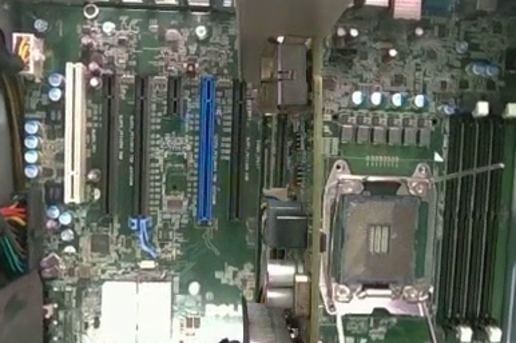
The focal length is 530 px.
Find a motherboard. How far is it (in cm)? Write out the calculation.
Position in the image: (159, 159)
Opposite edges: (46, 213), (507, 208)
Apparent size = √((507 - 46)² + (213 - 208)²) = 461 px
Physical size ≈ 30.3 cm
Distance = focal length × physical size / apparent size = 530 × 30.3 / 461 = 34.8 cm
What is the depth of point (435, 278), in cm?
35.4
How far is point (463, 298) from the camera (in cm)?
35.5
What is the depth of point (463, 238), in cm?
35.2
